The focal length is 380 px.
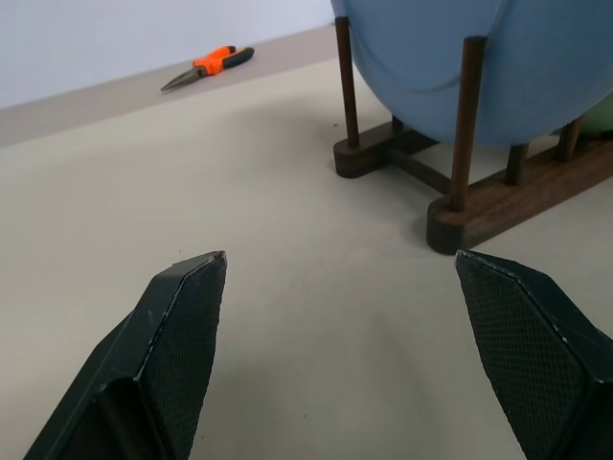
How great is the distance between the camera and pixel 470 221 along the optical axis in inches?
6.90

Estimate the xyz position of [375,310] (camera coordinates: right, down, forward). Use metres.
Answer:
(0.030, 0.034, 0.165)

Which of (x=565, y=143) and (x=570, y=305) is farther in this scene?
(x=565, y=143)

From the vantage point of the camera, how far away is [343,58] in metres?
0.218

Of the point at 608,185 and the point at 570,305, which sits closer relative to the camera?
the point at 570,305

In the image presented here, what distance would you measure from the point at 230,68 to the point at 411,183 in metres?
0.439

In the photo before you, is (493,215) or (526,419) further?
(493,215)

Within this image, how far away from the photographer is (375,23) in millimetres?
188

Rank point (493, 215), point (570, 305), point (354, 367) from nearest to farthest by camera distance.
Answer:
1. point (570, 305)
2. point (354, 367)
3. point (493, 215)

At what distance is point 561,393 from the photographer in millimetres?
61

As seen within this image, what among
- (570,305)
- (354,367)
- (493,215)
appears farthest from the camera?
(493,215)

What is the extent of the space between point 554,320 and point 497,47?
0.113m

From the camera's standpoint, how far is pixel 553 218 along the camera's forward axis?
20.0cm

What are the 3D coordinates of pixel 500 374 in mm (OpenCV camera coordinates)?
(42, 31, 80)

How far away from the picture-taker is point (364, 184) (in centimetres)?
25.6

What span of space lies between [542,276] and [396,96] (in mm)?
147

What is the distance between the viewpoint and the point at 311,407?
0.127m

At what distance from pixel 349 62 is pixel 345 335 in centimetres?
15.6

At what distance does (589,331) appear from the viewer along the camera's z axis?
0.204 feet

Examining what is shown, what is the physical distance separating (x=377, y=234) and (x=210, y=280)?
5.31 inches

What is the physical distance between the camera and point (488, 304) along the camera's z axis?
85 mm

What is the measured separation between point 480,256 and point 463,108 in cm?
8.2

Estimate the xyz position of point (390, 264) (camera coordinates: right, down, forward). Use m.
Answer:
(0.042, 0.016, 0.190)
